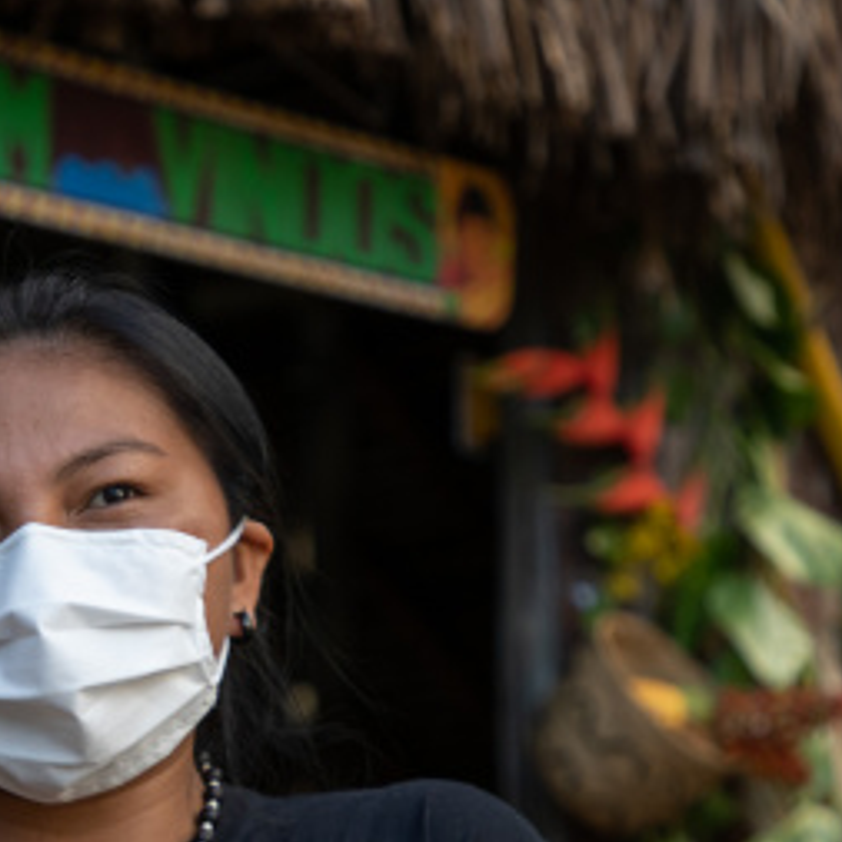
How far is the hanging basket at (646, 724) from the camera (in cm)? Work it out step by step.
Edge pixels: (594, 620), (720, 781)
Physical size ~ 26.6 cm
Size in the image = sqrt((720 - 594)**2 + (781 - 620)**2) = 204 px
Focal length ~ 2340 px
Distance from the camera = focal length * physical size / size in the image = 2340 * 26.6 / 204 = 305.1 cm
